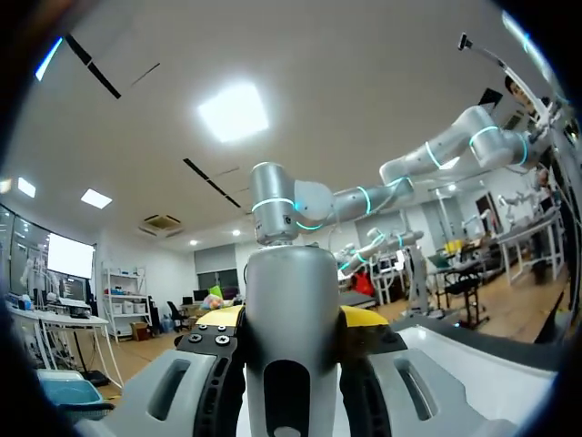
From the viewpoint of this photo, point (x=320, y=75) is 141 centimetres away.
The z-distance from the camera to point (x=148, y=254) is 401 centimetres.
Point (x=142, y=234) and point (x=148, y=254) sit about 62 centimetres from each other.
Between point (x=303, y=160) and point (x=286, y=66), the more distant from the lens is point (x=303, y=160).
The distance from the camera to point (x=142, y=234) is 373 centimetres.
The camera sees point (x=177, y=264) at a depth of 498 centimetres.
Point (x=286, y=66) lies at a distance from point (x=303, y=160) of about 149 centimetres.
